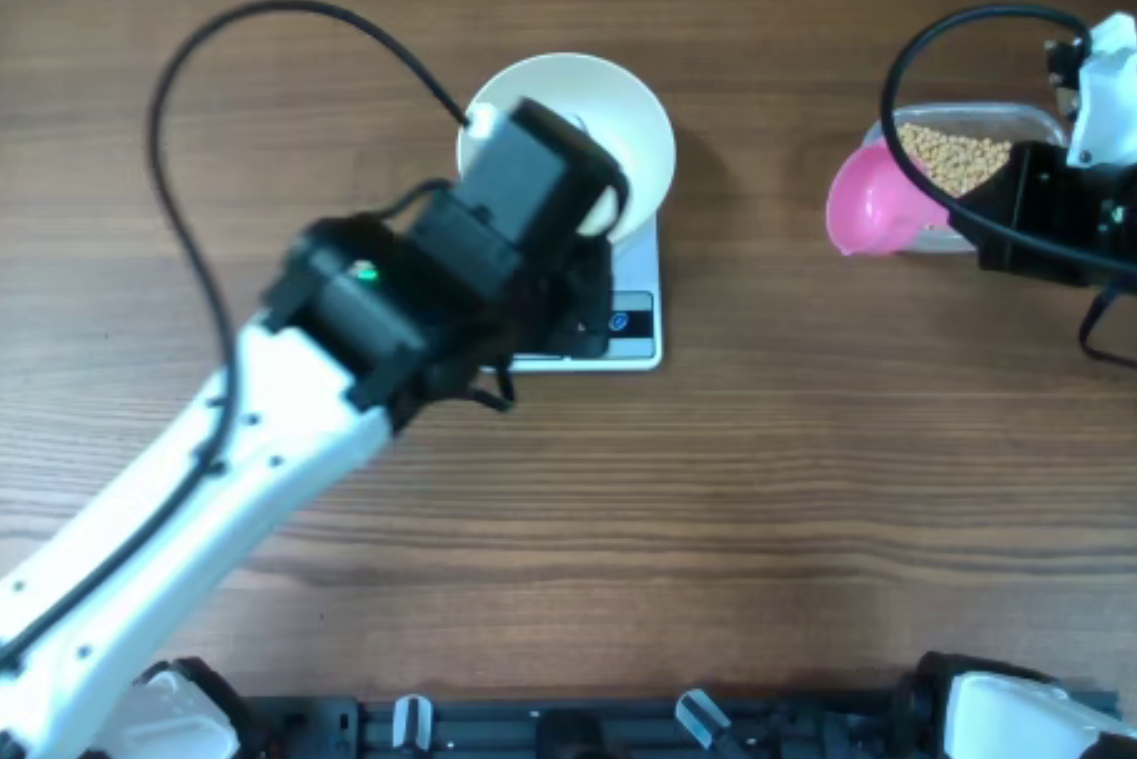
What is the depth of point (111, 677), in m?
0.41
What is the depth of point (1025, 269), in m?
0.58
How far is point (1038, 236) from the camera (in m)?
0.58
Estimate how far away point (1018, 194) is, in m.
0.57
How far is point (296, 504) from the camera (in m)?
0.45
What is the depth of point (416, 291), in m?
0.45
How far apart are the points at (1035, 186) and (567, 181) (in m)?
0.26
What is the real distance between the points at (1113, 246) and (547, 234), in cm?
27.5
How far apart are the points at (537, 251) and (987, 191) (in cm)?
29.8
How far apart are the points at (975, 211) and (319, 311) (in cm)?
41.7
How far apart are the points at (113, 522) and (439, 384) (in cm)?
13.2
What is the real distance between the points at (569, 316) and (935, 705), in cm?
33.9
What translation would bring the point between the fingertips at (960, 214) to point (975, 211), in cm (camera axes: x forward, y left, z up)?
-1.4, -0.3, 0.0
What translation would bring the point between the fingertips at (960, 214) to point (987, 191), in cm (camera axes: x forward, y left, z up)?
-3.3, -0.3, 1.0
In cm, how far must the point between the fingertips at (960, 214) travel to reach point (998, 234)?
10.5
